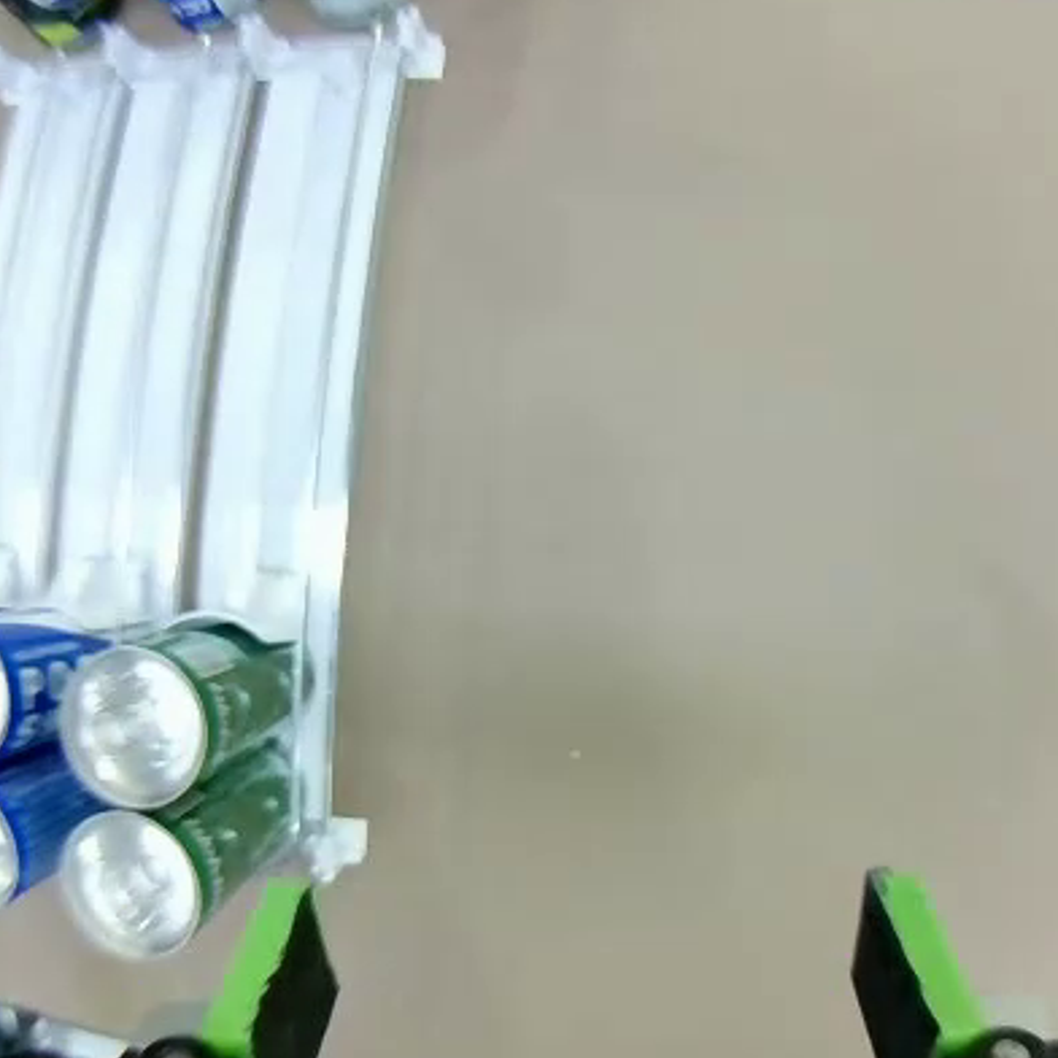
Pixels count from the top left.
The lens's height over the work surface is 42.4cm.
